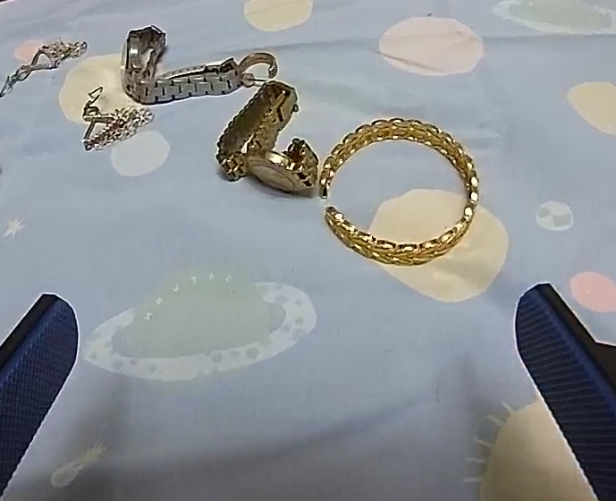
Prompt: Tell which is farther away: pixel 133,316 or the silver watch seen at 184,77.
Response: It's the silver watch seen at 184,77.

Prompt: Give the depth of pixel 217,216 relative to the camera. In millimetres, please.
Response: 194 millimetres, roughly.

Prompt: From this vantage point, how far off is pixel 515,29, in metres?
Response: It's about 0.239 metres away.

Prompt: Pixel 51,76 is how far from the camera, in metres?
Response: I'd estimate 0.242 metres.

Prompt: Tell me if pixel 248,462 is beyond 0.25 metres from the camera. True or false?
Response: false

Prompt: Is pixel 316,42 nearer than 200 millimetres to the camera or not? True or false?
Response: false

